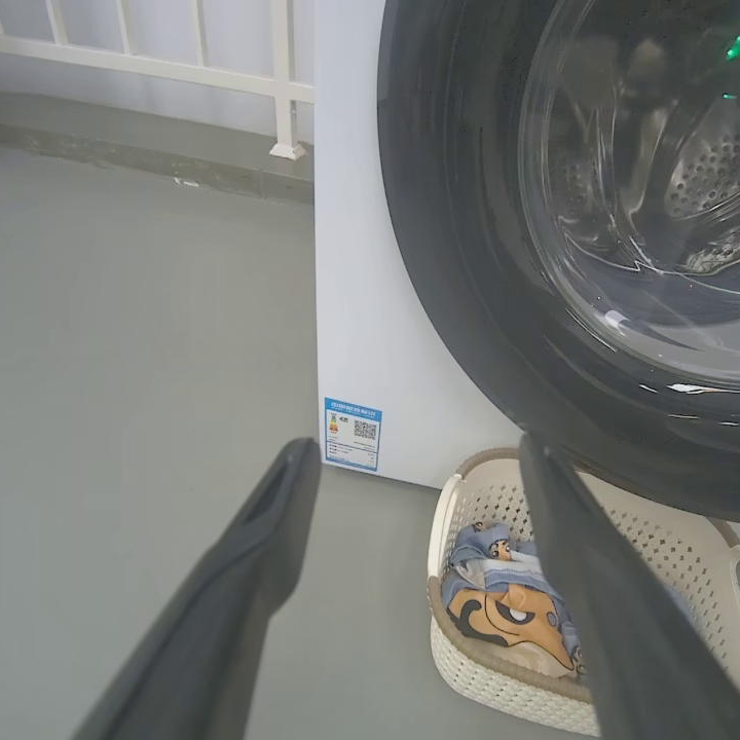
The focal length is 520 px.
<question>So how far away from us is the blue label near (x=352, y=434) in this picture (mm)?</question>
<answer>590</answer>
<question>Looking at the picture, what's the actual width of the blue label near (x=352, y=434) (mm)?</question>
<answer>65</answer>
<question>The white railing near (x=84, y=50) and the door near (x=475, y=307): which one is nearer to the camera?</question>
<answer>door</answer>
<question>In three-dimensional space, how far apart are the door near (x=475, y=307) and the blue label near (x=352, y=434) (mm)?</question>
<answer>244</answer>
